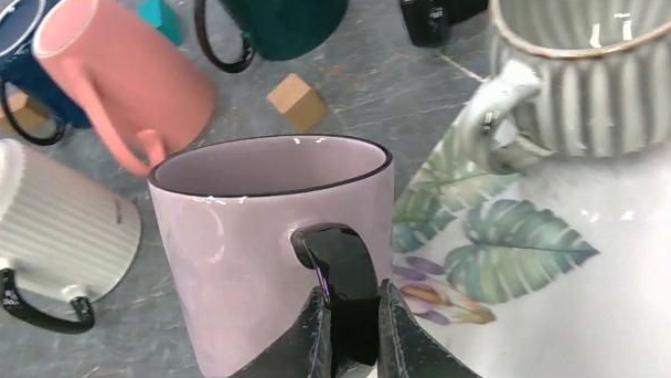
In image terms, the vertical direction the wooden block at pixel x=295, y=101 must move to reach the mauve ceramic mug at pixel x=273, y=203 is down.
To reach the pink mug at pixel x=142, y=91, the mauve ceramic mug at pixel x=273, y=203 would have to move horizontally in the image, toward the left.
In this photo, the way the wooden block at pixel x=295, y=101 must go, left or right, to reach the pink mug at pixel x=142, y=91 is left.
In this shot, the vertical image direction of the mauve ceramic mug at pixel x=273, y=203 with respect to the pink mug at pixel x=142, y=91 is down.
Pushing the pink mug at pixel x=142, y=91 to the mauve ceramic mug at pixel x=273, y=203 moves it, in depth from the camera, closer
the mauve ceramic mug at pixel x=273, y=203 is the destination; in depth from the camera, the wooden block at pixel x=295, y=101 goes closer
